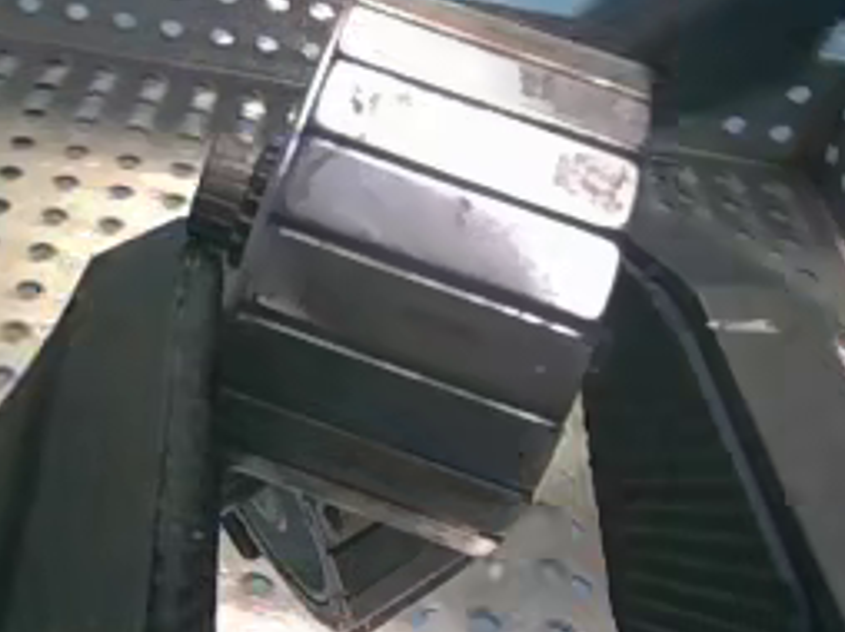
would the ribbed metal roller located at (434, 231) be more than 1.2 centimeters across -> Yes.
Longest visible extent of the ribbed metal roller located at (434, 231) (cm)? Just the number. -> 4.9
